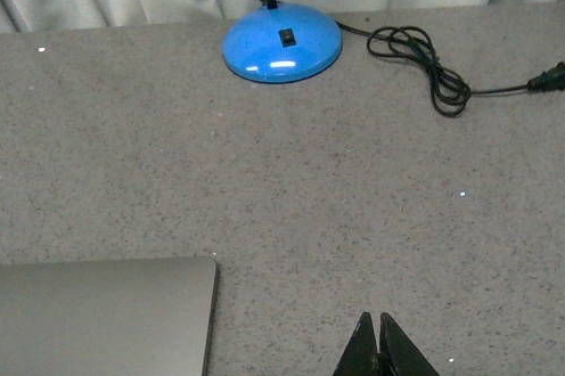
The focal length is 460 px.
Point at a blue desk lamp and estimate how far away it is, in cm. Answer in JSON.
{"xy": [281, 42], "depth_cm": 49.0}
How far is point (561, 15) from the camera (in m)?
0.54
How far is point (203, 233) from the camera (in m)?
0.38
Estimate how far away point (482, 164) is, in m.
0.40
